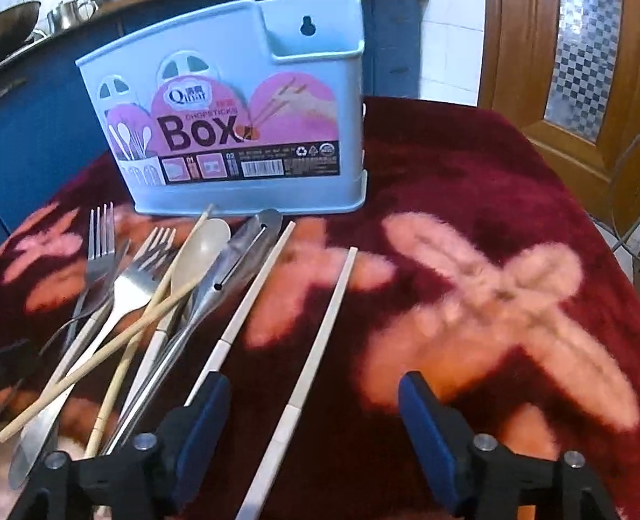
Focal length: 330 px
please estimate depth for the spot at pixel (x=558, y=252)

Around 18.2 centimeters

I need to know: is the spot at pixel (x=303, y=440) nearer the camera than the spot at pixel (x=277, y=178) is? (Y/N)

Y

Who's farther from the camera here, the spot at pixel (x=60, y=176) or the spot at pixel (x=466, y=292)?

The spot at pixel (x=60, y=176)

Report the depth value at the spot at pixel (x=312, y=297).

Around 15.9 centimeters

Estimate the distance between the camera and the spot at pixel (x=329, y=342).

Around 13.8 centimeters

